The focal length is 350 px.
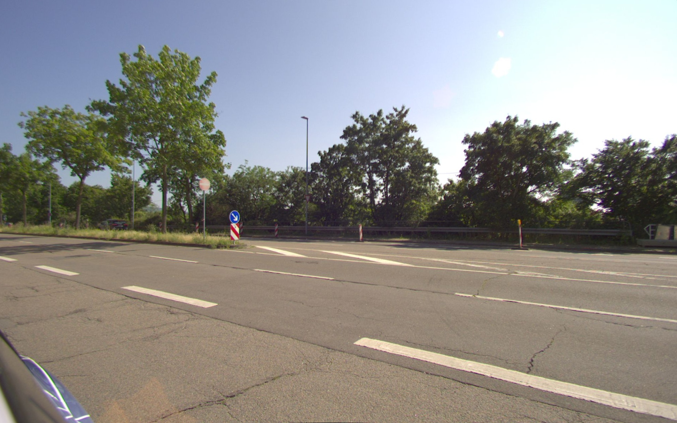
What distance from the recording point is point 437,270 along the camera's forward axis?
9007mm

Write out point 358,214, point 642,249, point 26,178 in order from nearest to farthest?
point 642,249
point 358,214
point 26,178

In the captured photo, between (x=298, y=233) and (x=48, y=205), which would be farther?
(x=48, y=205)

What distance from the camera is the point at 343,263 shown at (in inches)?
411

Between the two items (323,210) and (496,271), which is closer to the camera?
(496,271)

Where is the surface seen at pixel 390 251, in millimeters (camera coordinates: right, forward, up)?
(2344, 14484, -1648)

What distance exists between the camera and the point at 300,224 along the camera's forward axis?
35996 millimetres

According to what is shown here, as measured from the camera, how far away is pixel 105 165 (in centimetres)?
3175

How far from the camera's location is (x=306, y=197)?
101ft

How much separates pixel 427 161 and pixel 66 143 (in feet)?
96.5

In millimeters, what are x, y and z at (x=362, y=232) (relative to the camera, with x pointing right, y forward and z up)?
(2363, 28616, -1756)

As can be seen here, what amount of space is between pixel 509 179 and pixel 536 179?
1761 millimetres

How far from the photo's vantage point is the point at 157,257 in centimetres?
1278

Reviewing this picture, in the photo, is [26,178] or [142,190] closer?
[26,178]

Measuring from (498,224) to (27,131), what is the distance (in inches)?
1397

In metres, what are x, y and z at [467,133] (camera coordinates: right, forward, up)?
(8.97, 23.54, 4.99)

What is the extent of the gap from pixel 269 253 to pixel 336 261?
350 centimetres

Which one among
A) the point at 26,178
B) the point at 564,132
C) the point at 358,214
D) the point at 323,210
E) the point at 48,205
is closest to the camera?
the point at 564,132

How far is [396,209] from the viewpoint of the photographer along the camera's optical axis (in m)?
28.1

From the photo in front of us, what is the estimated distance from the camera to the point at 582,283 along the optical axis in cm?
718

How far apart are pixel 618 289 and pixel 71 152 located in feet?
110

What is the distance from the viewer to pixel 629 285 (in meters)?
6.94

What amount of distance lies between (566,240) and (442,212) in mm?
7728
